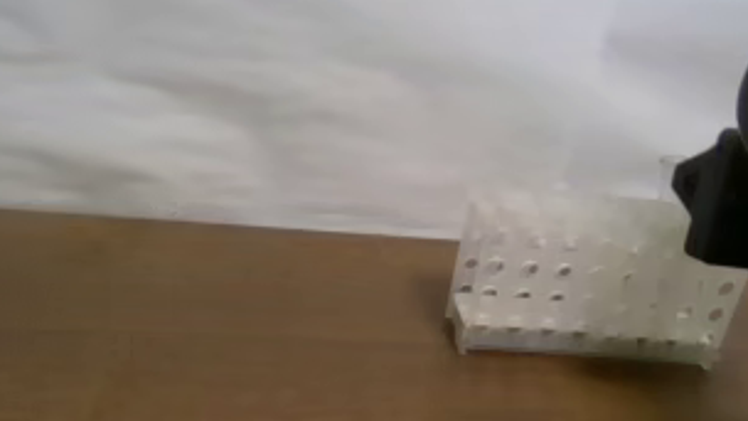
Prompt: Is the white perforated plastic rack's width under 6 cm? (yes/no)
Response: No.

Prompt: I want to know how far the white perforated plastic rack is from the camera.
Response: 48.9 cm.

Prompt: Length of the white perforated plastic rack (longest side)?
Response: 18.2 cm.

